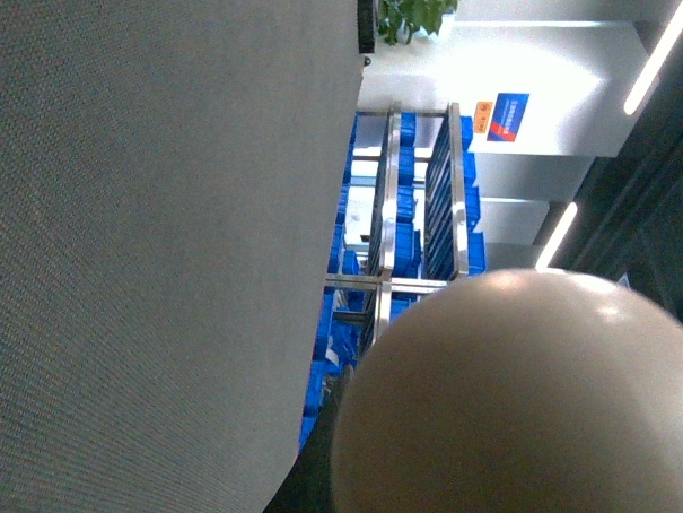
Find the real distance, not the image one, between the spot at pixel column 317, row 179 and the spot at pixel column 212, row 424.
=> 457mm
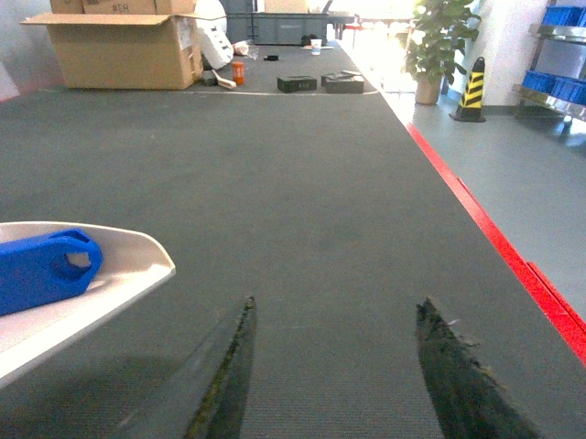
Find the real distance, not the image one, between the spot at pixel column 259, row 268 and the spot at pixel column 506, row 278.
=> 310mm
